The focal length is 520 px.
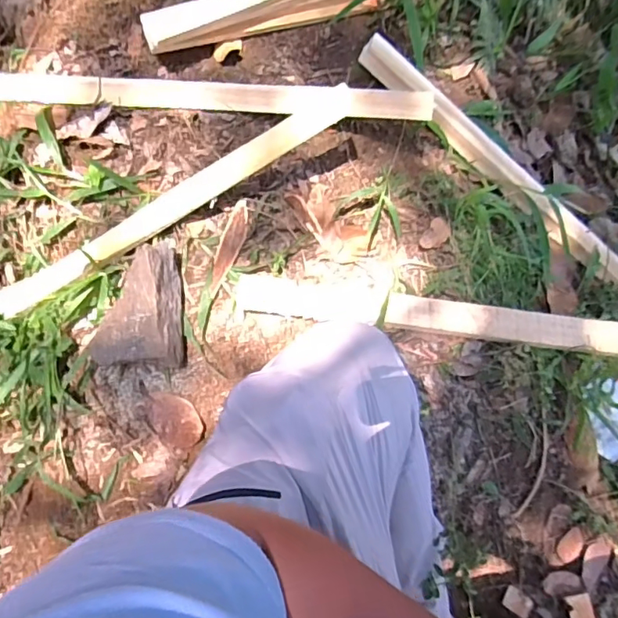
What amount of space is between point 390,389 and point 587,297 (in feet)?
1.896

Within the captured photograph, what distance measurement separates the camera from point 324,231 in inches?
31.73

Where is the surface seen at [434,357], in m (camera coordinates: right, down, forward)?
(0.196, 0.076, 0.813)

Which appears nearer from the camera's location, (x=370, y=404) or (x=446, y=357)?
(x=370, y=404)

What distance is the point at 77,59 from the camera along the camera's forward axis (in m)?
0.851

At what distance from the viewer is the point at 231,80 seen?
0.829 m

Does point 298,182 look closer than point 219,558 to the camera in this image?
No

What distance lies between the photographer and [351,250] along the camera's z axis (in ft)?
2.639

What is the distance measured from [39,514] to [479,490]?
669 mm

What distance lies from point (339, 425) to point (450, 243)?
16.36 inches

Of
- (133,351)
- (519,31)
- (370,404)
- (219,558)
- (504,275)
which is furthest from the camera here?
(519,31)

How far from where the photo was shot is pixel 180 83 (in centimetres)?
79.8

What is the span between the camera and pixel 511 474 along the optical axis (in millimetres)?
880

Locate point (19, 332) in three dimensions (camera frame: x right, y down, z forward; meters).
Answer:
(-0.439, 0.036, 0.791)

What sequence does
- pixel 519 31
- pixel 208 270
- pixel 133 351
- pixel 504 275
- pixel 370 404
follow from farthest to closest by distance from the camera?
pixel 519 31 > pixel 504 275 > pixel 208 270 > pixel 133 351 > pixel 370 404

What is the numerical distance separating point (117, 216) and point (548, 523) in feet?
2.889

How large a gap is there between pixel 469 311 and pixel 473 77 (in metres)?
0.434

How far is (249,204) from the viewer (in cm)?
79.0

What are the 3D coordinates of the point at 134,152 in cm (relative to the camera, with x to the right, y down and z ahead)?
(-26.8, -23.9, 79.9)

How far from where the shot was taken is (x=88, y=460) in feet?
2.455

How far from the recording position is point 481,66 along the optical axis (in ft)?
3.062

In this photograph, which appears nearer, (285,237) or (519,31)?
(285,237)

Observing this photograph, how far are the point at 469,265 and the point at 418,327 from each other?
0.142 metres
